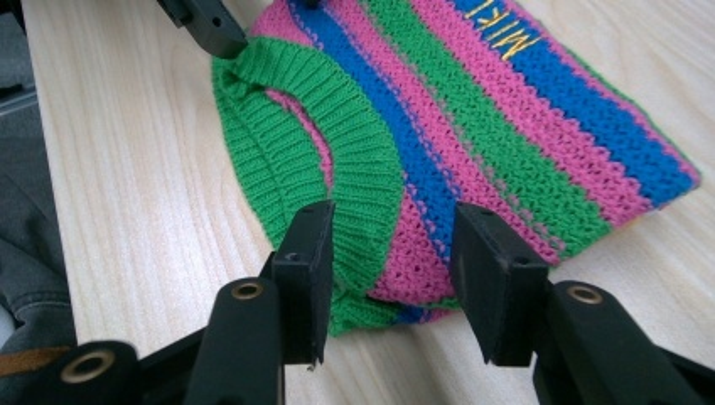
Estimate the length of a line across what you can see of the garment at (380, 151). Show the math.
Physical size ≈ 11.8 cm
Edges: (260, 218), (566, 50)
Apparent size = √((566 − 260)² + (218 − 50)²) = 349 px
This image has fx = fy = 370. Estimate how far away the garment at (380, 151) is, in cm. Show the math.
Depth = focal length × physical size ÷ apparent size = 370 × 11.8 ÷ 349 = 12.5 cm
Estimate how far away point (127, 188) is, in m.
0.15
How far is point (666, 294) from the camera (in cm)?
11.9
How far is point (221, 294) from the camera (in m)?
0.07
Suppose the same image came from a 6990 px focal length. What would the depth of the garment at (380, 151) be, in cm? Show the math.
Depth = focal length × physical size ÷ apparent size = 6990 × 11.8 ÷ 349 = 236.3 cm
